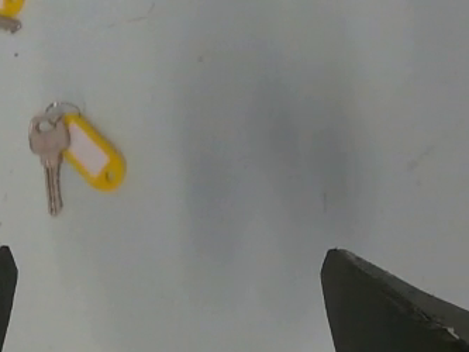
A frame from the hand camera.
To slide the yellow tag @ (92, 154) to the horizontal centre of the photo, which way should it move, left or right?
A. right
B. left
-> A
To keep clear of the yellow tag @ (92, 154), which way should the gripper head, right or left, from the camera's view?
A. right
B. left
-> A
